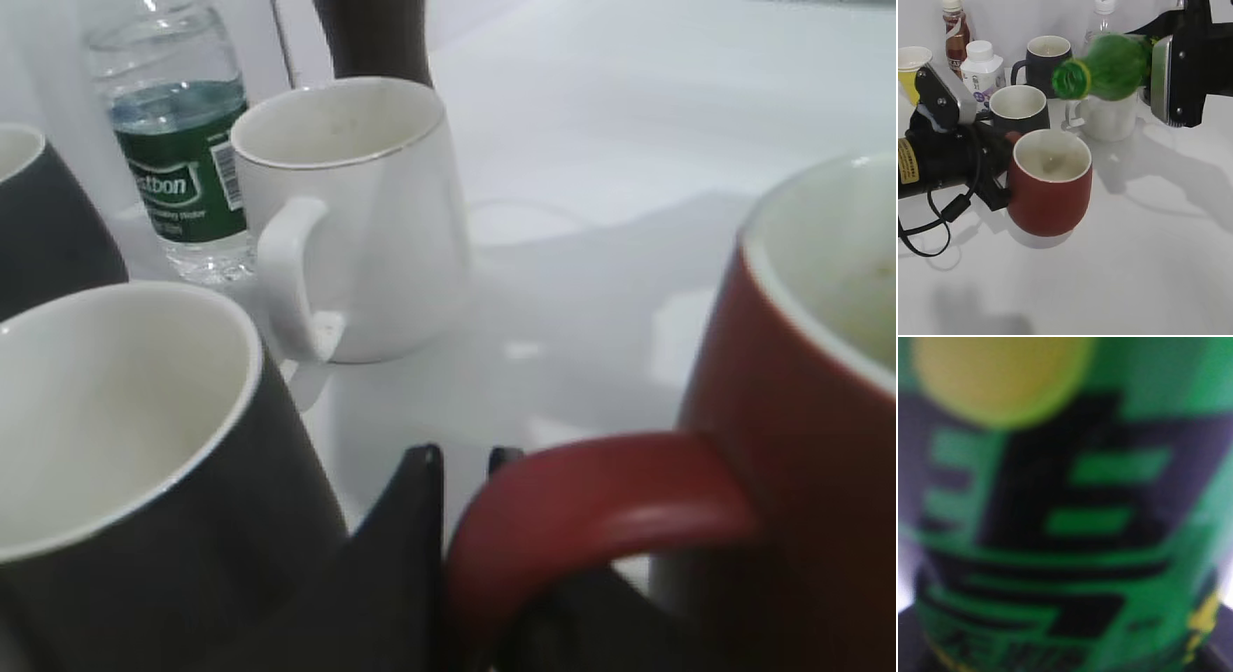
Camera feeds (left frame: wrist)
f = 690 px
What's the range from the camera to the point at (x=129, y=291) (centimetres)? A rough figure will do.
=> around 18 centimetres
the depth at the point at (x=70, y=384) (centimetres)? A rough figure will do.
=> around 18 centimetres
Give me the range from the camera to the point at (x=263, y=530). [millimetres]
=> around 149 millimetres
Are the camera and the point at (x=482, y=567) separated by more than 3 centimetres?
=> yes
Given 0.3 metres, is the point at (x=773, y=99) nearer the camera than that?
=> no
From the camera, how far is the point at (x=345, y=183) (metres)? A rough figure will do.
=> around 0.23 metres
